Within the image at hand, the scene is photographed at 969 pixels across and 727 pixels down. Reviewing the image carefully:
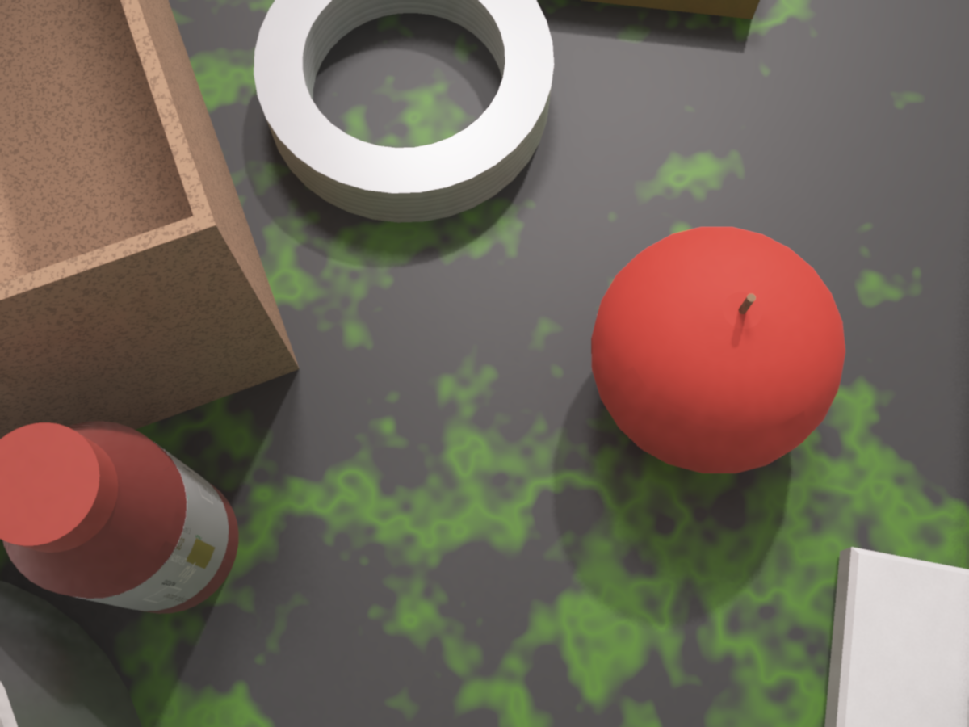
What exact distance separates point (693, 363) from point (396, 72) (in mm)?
186

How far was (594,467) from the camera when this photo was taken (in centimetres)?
35.3

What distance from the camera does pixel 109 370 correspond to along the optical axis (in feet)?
0.995

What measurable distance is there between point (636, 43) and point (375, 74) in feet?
0.347

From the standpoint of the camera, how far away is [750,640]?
1.100 ft

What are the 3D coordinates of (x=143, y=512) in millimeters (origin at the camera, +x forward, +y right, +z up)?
(263, -89, -39)

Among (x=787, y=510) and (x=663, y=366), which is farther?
(x=787, y=510)

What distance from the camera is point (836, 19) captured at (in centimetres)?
40.9

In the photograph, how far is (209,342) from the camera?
0.313m

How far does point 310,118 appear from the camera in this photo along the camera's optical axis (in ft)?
1.205

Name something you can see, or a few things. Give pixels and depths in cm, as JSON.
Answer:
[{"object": "bottle", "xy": [112, 518], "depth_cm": 25.5}]

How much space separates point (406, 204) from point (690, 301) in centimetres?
12.1

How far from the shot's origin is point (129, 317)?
0.907 feet

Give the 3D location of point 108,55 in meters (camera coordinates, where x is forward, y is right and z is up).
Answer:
(0.400, -0.150, 0.123)

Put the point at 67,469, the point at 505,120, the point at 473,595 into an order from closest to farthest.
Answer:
the point at 67,469 → the point at 473,595 → the point at 505,120

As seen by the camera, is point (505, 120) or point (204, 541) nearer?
point (204, 541)

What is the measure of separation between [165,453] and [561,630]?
142mm

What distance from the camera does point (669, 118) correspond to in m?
0.395
